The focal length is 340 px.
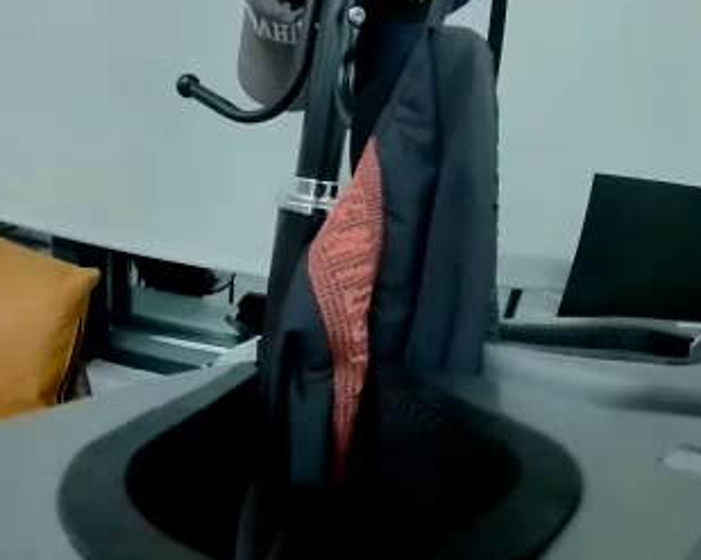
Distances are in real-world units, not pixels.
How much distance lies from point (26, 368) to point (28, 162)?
1.493 feet

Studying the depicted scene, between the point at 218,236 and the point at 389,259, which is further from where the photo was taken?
the point at 218,236

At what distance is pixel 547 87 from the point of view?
566 millimetres

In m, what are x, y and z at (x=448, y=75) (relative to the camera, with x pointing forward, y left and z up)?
(0.096, -0.033, 0.065)

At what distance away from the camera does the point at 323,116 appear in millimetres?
207

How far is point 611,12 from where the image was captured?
514 mm

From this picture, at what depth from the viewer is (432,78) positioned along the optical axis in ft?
0.319

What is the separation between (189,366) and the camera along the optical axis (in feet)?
2.674

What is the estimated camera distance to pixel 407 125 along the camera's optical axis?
10.1 centimetres

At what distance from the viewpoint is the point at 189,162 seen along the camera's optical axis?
55.5 cm

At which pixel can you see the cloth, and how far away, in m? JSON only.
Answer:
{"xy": [416, 216], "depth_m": 0.105}

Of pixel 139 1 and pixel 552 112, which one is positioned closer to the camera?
pixel 139 1

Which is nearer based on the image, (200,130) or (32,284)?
(32,284)

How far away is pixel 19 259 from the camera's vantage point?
39.4cm

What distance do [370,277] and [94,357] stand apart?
1003 millimetres

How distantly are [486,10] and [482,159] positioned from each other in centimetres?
65.3

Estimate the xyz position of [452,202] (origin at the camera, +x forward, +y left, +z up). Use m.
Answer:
(0.101, -0.032, 0.023)

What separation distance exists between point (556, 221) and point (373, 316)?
71.7cm
